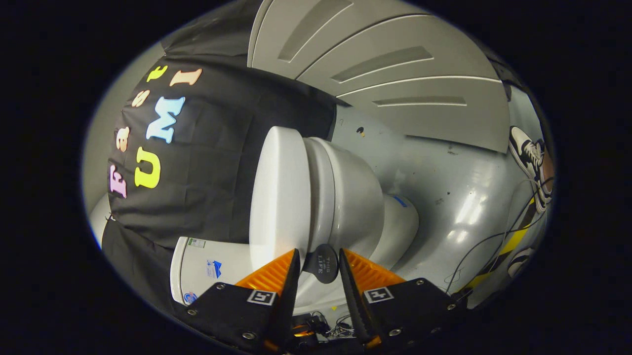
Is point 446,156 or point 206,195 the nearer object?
point 446,156

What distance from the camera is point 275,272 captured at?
0.319ft

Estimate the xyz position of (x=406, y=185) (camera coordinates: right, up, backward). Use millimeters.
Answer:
(259, -5, -440)

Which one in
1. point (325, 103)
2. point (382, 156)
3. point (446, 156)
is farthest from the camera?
point (325, 103)

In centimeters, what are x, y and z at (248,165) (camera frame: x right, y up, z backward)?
(-44.6, 12.9, -92.8)

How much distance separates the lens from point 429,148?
0.386 metres

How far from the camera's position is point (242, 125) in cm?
83.5

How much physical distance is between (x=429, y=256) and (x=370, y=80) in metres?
0.487

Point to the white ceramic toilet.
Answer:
[356, 197]

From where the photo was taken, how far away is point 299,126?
981 mm

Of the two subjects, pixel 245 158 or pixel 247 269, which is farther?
pixel 245 158

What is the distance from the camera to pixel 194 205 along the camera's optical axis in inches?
33.35

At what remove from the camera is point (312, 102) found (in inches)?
38.13

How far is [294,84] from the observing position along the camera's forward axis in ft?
2.850

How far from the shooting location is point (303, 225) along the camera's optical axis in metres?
0.141

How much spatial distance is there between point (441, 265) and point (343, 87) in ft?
1.777

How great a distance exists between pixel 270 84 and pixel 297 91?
0.195 metres

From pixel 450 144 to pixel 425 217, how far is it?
0.245 meters
